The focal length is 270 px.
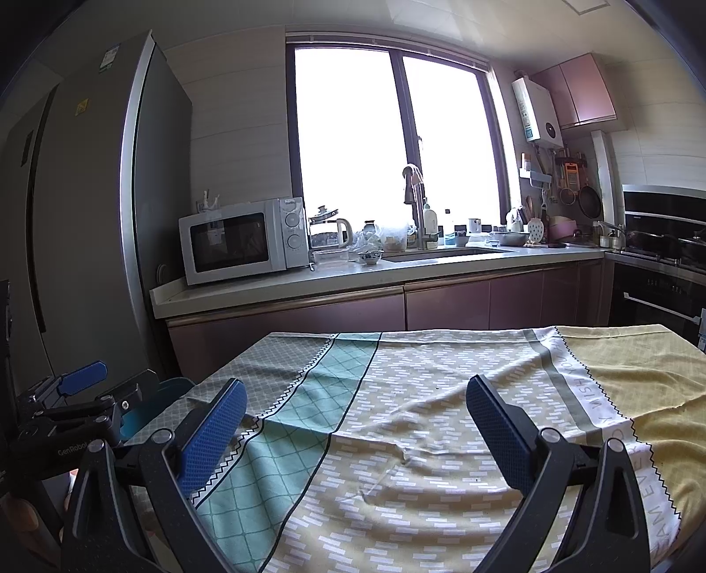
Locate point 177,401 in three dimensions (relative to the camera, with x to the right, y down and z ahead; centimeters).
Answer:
(-25.2, 13.8, 30.8)

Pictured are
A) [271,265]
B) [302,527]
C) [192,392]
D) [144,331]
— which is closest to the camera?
[302,527]

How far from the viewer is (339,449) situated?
235 mm

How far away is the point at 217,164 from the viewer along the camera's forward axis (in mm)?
1022

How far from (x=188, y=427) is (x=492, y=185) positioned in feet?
6.472

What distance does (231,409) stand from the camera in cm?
9.4

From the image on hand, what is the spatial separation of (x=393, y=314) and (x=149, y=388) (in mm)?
700

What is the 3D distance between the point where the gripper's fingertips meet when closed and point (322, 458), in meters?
0.148

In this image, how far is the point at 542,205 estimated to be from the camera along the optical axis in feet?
4.712

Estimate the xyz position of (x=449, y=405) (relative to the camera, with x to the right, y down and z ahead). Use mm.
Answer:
(108, 115, 281)

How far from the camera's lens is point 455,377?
338 mm

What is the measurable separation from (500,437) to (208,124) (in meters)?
1.478

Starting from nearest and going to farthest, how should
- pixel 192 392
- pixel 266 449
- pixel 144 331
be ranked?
pixel 266 449 < pixel 192 392 < pixel 144 331

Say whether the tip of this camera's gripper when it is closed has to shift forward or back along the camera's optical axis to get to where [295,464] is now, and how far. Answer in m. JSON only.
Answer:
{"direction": "forward", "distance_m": 0.088}

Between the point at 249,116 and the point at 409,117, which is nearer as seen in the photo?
the point at 249,116

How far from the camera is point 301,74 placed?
110.5cm

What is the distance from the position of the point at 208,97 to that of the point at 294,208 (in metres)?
0.899

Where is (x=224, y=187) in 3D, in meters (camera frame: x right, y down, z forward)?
(-0.602, -0.542, 1.062)

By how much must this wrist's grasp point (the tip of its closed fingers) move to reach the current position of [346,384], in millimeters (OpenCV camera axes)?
(-13, 70, 223)

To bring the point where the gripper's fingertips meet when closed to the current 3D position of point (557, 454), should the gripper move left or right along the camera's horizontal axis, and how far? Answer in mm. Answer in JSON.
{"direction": "right", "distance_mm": 55}

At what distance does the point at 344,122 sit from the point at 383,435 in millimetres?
1504

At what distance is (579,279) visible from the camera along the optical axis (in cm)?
102.4

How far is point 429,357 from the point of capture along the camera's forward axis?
0.402 m

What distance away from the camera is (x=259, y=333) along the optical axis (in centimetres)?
70.5

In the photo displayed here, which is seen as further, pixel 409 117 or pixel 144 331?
pixel 409 117

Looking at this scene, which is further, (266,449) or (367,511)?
(266,449)

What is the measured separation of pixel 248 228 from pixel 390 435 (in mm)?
777
